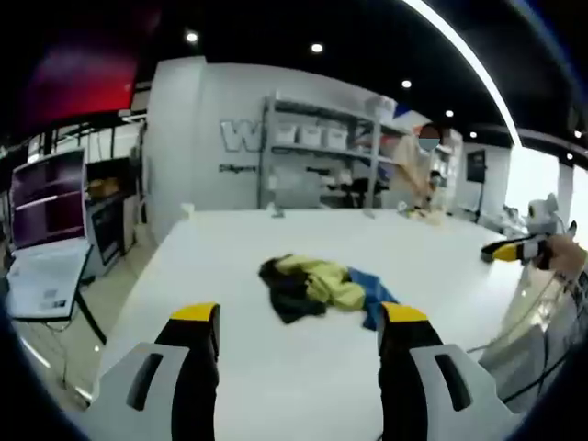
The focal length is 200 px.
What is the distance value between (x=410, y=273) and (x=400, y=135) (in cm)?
309.2

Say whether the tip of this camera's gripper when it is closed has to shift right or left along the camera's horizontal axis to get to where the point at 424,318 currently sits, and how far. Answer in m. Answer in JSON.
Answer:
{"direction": "right", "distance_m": 0.069}

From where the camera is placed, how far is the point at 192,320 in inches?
3.21

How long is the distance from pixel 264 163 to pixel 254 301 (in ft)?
8.025

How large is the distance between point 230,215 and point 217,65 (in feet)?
8.560

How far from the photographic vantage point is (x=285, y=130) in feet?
7.141

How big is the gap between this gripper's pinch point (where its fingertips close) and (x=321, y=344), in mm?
263

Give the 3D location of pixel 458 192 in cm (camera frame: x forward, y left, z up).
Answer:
(377.4, -415.2, 73.3)

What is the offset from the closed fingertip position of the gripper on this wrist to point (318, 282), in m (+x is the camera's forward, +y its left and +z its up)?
(0.299, -0.047, -0.088)

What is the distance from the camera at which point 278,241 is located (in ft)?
2.507

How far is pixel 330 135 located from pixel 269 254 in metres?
2.137

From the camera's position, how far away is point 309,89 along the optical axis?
102.42 inches

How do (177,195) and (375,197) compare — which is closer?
(177,195)

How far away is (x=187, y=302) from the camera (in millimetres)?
370

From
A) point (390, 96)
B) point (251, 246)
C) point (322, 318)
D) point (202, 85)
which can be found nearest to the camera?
point (322, 318)

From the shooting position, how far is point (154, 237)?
7.212 feet

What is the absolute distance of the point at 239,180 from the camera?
268.3 cm

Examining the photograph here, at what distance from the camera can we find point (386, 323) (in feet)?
0.270

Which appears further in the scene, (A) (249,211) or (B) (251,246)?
(A) (249,211)

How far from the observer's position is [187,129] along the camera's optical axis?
6.748ft

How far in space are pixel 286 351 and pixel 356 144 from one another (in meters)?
3.330

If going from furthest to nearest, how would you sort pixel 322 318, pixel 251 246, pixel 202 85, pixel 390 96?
pixel 390 96, pixel 202 85, pixel 251 246, pixel 322 318

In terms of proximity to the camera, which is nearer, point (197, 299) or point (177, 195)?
point (197, 299)

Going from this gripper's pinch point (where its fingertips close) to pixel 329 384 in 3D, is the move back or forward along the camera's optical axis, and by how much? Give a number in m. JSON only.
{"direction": "forward", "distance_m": 0.102}

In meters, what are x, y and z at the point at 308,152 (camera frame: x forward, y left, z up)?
(2.895, -0.149, 1.060)

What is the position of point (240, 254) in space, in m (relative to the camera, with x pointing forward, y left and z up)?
(0.626, 0.194, -0.114)

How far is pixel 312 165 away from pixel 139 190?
8.359ft
